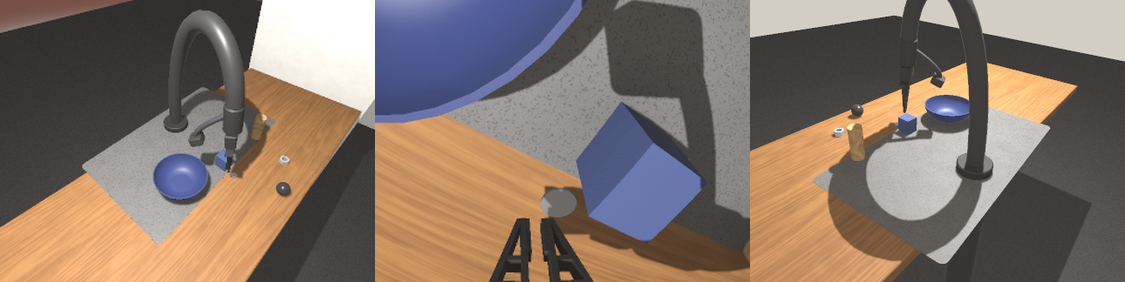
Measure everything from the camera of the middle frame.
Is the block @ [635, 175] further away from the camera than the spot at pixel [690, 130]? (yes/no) no
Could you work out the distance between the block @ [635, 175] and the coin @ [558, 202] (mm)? 67 millimetres
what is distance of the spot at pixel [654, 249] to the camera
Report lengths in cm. The depth is 19.6 centimetres.
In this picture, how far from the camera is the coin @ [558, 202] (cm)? Looks like 16.5 centimetres.
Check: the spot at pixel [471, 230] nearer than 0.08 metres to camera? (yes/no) no
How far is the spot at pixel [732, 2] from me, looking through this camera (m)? About 0.122 metres.
